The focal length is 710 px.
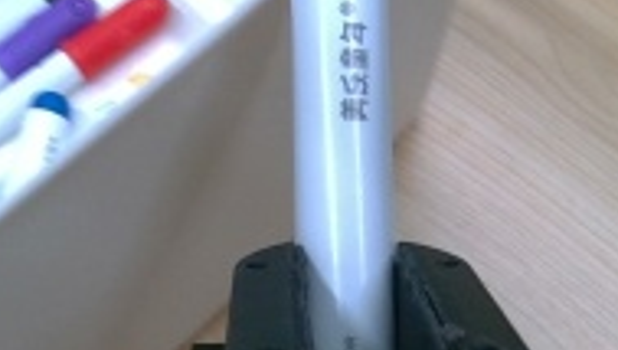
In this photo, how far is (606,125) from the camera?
0.922 ft

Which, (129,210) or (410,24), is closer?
(129,210)

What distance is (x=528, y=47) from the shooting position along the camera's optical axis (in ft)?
0.98

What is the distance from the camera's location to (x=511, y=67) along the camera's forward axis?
294 millimetres

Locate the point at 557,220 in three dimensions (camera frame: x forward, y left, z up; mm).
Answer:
(264, -91, -17)

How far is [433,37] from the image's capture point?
221 mm

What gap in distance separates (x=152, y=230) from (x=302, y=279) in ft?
0.23

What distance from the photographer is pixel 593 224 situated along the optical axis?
26.3cm

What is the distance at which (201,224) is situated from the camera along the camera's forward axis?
0.17 meters

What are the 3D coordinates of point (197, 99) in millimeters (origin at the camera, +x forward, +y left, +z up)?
(133, 21, 14)

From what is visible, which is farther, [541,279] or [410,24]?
[541,279]

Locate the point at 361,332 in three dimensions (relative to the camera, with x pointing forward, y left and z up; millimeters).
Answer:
(94, -7, -21)

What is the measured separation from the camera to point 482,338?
0.251 feet

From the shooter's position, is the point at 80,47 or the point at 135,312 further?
the point at 80,47

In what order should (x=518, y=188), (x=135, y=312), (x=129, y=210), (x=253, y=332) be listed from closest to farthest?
(x=253, y=332) < (x=129, y=210) < (x=135, y=312) < (x=518, y=188)

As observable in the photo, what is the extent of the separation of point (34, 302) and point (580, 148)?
213mm

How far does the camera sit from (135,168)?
13.3 cm

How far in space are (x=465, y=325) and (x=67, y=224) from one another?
7.8 centimetres

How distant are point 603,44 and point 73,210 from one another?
243 mm

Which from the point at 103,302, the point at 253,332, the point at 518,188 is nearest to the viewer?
the point at 253,332

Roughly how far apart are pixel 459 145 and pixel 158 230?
15.2cm

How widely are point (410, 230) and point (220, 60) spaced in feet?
0.49

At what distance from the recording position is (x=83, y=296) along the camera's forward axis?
15.3cm
